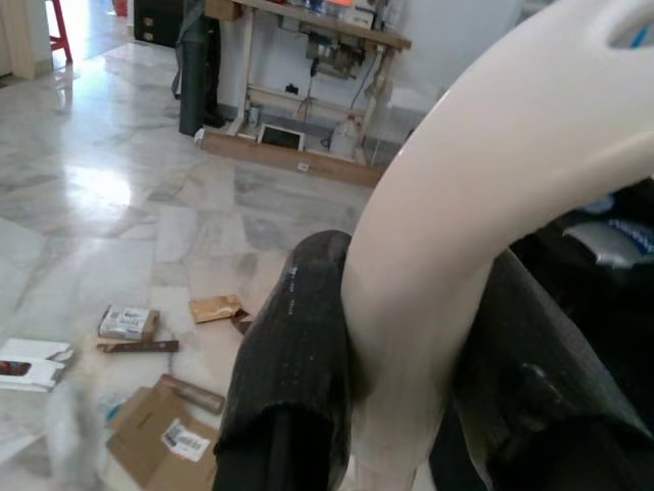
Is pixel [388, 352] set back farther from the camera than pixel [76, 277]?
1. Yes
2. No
2
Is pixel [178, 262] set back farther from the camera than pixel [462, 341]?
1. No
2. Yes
2
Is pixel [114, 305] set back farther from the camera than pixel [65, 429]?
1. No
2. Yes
2
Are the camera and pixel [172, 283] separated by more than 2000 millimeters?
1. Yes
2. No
2
